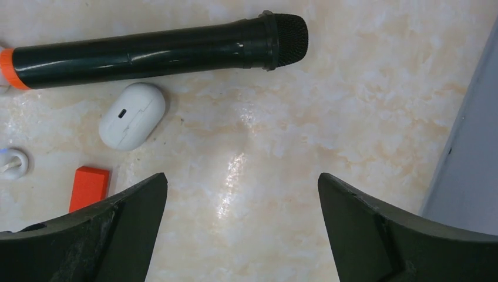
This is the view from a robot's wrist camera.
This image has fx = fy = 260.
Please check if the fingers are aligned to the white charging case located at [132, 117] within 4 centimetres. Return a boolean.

false

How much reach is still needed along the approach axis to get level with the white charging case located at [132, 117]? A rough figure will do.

8 centimetres

